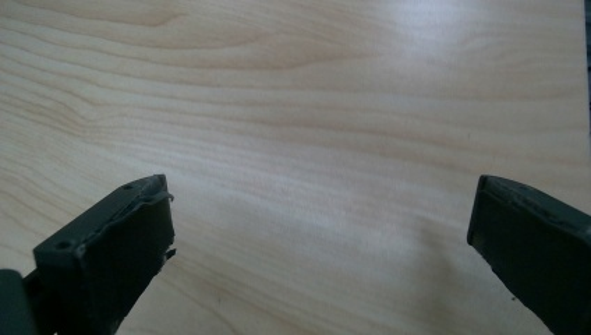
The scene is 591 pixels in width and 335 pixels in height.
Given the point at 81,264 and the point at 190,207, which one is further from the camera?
the point at 190,207

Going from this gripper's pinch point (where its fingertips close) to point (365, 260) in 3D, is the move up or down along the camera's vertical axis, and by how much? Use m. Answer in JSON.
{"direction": "down", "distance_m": 0.026}

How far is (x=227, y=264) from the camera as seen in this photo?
4.29 inches

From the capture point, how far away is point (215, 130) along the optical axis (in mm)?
132

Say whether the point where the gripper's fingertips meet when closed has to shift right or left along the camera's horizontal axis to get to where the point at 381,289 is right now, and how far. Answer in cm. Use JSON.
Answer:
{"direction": "right", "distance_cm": 2.1}

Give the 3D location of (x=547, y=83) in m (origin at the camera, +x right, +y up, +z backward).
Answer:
(0.113, 0.038, -0.135)

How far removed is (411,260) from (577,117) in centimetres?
9.7

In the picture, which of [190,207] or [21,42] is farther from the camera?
[21,42]

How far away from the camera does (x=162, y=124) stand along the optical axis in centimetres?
13.5

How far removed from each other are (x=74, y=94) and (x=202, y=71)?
0.062 meters

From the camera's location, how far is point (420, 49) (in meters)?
0.146

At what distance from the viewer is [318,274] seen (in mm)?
106

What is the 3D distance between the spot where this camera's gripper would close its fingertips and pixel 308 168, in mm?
12

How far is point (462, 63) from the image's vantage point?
0.463ft

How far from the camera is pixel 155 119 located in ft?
0.447

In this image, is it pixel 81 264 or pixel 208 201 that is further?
pixel 208 201

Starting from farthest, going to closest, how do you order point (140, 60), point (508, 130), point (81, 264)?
point (140, 60), point (508, 130), point (81, 264)

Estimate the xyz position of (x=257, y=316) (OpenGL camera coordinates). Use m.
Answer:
(-0.013, -0.050, -0.102)

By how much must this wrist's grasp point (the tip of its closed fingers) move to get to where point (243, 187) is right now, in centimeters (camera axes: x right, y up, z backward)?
(-2.9, -0.2, -0.8)

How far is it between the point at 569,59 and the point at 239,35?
15.7 cm

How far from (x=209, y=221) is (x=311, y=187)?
1.62 inches

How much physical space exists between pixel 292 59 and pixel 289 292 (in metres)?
0.104

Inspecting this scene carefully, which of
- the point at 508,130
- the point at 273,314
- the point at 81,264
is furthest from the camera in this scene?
the point at 508,130

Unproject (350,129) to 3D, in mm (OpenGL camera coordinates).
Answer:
(24, 16, -129)

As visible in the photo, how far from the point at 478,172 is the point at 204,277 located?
0.112 meters

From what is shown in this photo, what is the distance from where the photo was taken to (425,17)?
0.505ft

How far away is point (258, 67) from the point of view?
5.72 inches
